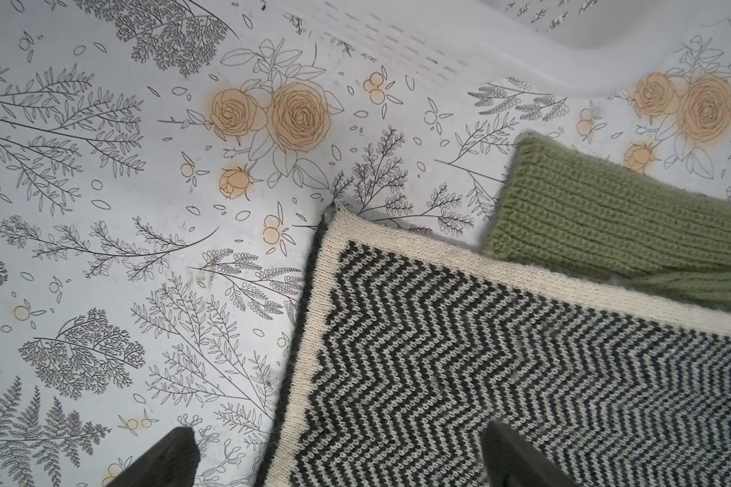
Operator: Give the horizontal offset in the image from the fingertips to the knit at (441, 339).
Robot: Right 2.9 in.
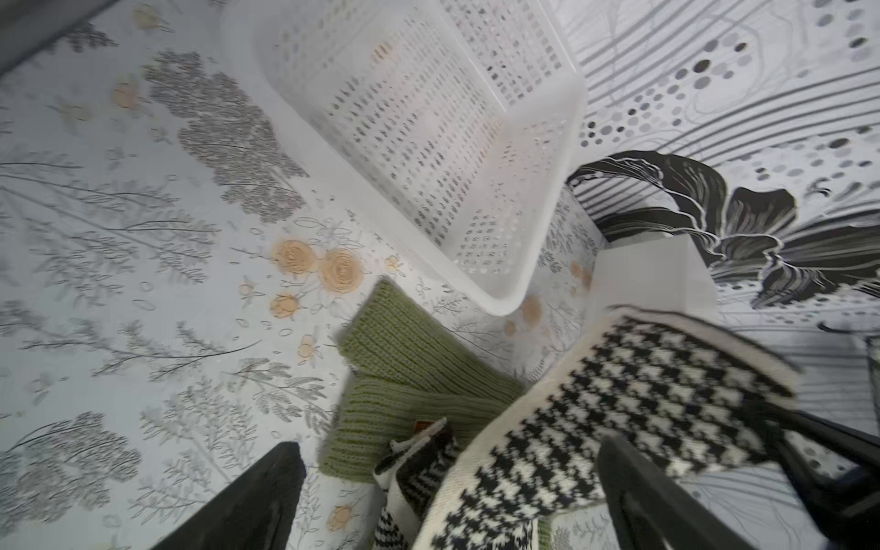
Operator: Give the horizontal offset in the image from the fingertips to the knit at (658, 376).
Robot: Right 7.4 in.
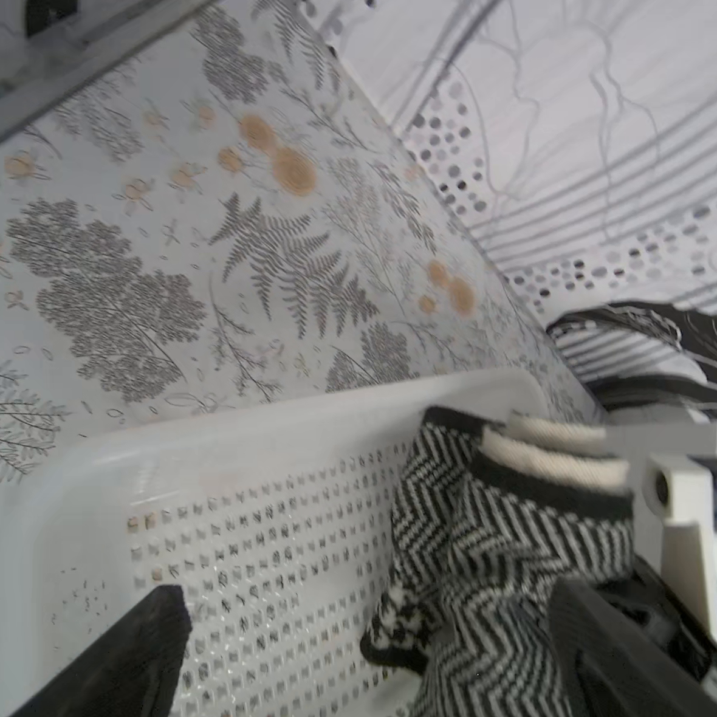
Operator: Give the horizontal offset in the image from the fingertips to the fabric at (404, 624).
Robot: Right 1.2 in.
